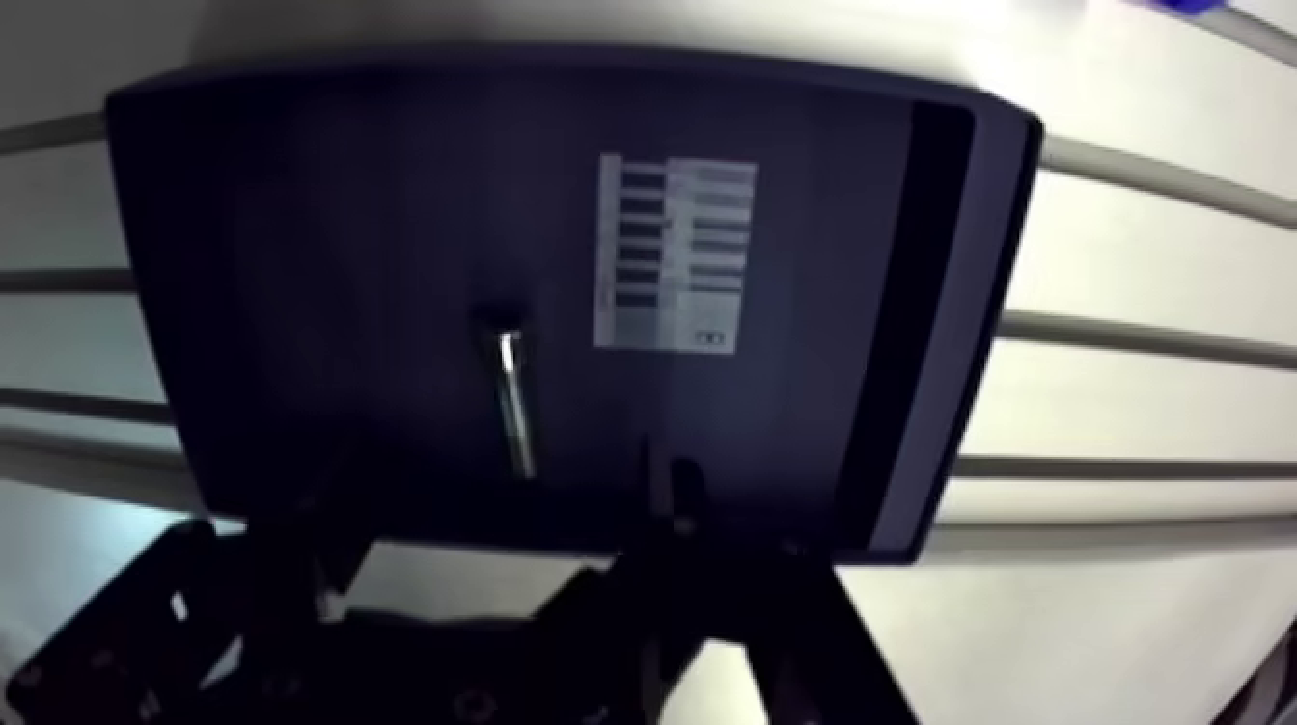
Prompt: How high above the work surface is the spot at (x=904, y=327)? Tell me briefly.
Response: Its height is 0.7 inches.

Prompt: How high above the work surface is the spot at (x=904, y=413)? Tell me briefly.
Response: It's 1.0 inches up.

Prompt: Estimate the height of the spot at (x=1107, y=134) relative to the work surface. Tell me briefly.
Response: It's 0.0 inches up.

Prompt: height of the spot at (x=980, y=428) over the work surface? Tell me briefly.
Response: Its height is 0.0 inches.

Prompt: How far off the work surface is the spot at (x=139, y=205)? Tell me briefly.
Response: It's 1.1 inches up.

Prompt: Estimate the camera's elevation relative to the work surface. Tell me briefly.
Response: It's 6.8 inches up.

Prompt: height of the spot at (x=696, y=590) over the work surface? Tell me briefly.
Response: It's 3.4 inches up.

